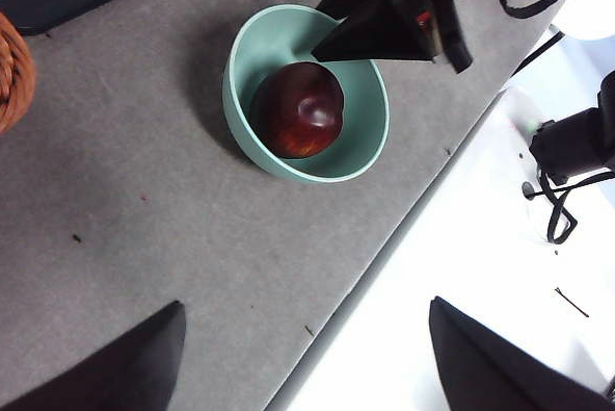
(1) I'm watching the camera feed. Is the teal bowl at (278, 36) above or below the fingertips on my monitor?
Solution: Above
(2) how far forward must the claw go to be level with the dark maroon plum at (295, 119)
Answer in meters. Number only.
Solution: 0.189
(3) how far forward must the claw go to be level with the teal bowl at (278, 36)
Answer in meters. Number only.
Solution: 0.240
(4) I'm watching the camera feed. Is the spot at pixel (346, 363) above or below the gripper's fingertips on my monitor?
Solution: Below
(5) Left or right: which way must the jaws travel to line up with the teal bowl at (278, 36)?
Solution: left
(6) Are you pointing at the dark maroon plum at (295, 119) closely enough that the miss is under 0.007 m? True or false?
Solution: False
